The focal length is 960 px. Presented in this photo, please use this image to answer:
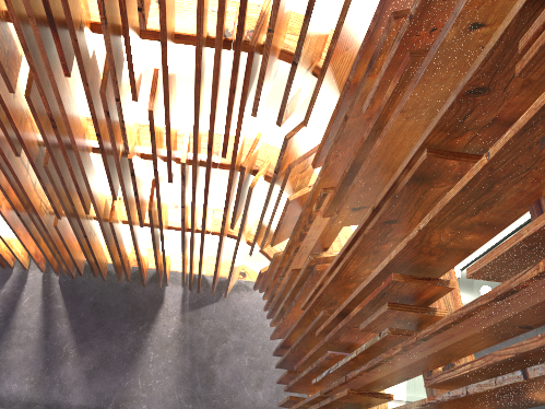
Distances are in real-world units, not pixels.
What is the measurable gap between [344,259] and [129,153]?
1.44 m

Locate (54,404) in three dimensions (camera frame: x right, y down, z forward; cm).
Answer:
(-186, 169, 821)

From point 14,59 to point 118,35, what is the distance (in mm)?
623

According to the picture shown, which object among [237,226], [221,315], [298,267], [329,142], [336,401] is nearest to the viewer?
[329,142]

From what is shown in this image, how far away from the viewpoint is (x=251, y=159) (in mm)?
4993

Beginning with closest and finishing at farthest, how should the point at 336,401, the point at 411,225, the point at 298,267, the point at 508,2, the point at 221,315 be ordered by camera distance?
the point at 508,2, the point at 411,225, the point at 336,401, the point at 298,267, the point at 221,315

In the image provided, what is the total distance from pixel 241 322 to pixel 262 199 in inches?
52.2

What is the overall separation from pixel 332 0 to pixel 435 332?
1189 mm

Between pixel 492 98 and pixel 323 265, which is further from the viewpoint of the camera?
pixel 323 265

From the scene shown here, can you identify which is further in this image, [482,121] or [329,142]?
[329,142]

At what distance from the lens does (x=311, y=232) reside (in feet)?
16.2

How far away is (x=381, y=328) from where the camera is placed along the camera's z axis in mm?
3690

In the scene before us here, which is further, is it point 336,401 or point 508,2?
point 336,401

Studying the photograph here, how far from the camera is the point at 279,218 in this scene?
18.2ft

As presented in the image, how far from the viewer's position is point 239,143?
4621 mm

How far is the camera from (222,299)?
8.57 metres

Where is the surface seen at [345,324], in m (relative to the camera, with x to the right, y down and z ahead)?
(0.30, 0.49, 4.04)

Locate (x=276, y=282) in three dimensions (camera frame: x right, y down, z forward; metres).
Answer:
(0.03, 0.51, 6.31)

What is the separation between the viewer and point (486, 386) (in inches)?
94.1

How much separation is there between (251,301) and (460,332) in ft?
19.5

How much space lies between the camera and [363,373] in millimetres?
3905

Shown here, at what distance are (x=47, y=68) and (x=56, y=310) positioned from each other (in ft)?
16.0

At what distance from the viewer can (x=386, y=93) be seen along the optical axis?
9.62 feet
